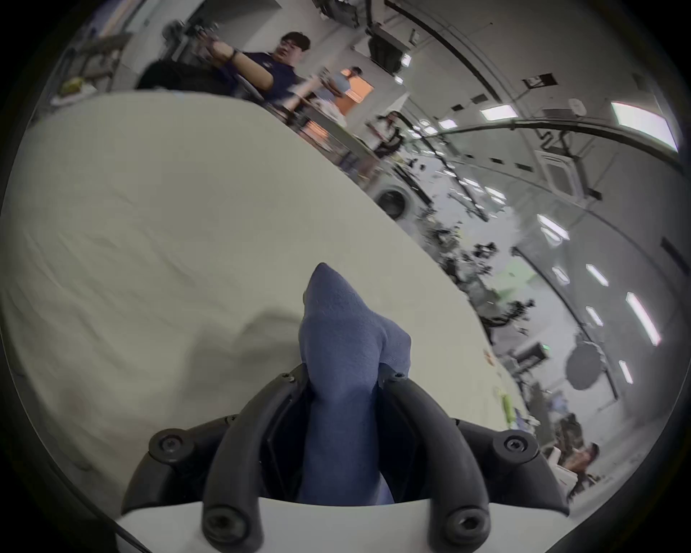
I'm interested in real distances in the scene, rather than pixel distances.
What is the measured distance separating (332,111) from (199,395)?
2289 mm

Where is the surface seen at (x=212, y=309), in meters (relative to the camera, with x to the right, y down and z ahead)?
(-0.131, 0.032, 0.172)

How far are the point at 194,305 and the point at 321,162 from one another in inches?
32.08

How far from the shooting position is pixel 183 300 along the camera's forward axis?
153 millimetres

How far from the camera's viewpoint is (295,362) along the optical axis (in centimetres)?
20.6

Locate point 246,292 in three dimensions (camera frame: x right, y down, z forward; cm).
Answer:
(-11.2, 1.8, 21.3)

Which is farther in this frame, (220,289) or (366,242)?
(366,242)

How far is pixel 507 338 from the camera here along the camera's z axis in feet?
11.948

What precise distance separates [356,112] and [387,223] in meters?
6.484

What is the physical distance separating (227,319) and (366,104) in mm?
7246

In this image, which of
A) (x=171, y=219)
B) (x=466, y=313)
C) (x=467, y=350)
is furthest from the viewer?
(x=466, y=313)

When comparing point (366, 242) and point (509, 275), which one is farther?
point (509, 275)

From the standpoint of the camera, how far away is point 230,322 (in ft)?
0.588

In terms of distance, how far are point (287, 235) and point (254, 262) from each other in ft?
0.319

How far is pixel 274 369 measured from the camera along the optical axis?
0.184 metres

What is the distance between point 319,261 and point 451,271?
17.133 feet

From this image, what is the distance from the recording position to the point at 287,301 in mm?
249

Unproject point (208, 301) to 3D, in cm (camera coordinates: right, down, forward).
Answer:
(-13.6, 2.5, 17.3)

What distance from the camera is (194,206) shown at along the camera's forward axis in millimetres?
213

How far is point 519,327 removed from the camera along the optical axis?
3447mm

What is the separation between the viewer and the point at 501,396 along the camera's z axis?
2.291ft

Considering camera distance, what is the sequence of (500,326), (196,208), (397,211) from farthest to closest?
(500,326)
(397,211)
(196,208)
